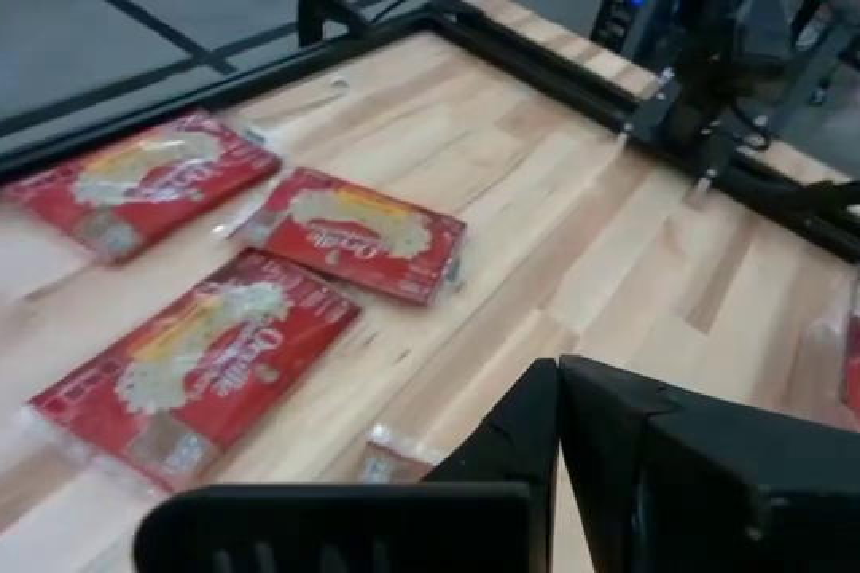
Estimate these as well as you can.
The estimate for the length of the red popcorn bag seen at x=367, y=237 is 165 mm.
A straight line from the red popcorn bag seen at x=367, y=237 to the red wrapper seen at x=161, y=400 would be 185 mm long.
